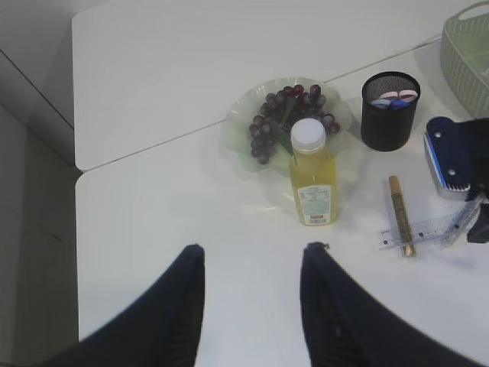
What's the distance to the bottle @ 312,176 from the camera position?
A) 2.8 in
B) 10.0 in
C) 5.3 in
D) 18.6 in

D)

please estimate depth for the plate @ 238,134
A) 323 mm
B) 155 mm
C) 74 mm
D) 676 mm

D)

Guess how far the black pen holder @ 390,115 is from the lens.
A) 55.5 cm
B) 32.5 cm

A)

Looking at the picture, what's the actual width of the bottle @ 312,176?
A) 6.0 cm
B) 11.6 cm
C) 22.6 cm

A)

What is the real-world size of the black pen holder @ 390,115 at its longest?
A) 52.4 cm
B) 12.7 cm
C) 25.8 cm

B)

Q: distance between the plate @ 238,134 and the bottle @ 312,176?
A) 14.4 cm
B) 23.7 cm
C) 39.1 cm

B)

